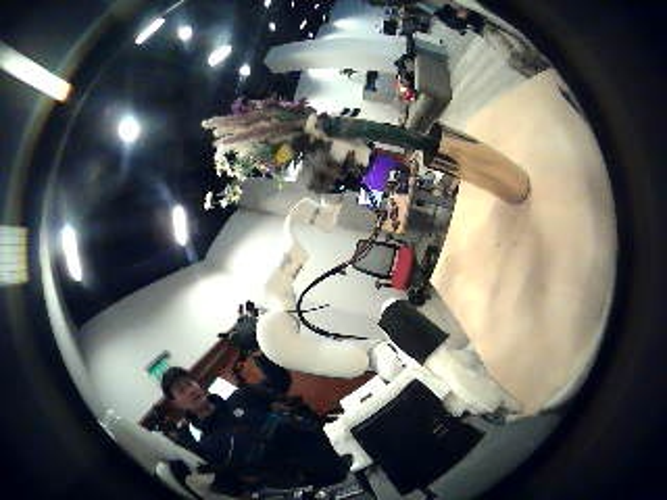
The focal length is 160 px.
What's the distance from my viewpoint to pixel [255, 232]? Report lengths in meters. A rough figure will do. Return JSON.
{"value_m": 2.49}
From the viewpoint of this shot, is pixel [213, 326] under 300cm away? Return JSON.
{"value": true}
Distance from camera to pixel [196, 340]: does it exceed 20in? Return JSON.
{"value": true}
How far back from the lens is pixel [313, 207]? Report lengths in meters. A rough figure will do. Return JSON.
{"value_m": 0.52}
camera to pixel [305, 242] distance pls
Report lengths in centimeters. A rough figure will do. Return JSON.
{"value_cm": 249}
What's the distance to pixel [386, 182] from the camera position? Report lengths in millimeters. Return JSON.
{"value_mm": 1801}
